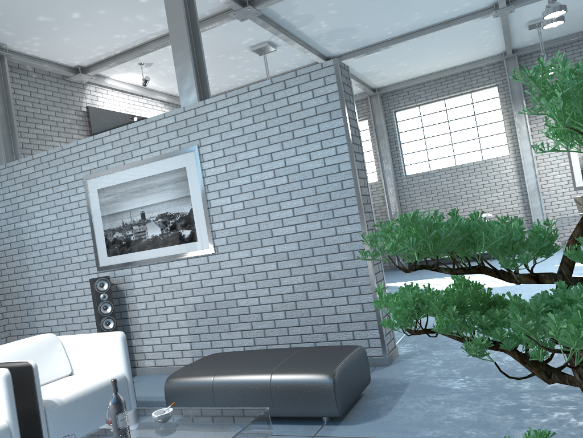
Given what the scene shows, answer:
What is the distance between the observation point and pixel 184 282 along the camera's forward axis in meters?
4.83

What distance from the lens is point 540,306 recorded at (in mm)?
601

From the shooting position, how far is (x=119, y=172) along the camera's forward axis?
510cm

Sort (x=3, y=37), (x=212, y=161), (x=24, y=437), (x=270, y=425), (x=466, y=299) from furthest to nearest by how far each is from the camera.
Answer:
1. (x=3, y=37)
2. (x=212, y=161)
3. (x=24, y=437)
4. (x=270, y=425)
5. (x=466, y=299)

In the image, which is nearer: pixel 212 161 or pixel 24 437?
pixel 24 437

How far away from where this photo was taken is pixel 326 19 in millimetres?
6992

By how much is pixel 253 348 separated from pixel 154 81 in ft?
17.9

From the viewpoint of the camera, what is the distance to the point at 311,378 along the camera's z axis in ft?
9.83

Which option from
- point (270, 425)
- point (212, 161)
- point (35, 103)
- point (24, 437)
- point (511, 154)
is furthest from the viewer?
point (511, 154)

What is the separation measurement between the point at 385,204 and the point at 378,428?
29.0 ft

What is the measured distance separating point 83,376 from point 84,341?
253 mm

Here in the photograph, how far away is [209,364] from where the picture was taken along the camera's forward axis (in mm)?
3554

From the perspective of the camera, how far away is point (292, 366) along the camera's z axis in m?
3.15

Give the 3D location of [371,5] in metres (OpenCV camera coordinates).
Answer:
(1.08, -2.86, 6.79)

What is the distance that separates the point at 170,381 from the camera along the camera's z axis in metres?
3.46

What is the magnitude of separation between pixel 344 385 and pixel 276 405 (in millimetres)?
433

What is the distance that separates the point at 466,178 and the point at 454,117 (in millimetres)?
1376

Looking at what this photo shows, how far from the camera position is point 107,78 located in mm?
7778

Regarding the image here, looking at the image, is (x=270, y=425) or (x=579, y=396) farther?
(x=579, y=396)

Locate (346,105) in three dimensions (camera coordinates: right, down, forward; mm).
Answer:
(448, -922, 4120)

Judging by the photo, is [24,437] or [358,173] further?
[358,173]

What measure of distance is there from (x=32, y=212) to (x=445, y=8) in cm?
615

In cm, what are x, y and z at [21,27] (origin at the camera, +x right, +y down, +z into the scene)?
(-309, -220, 579)
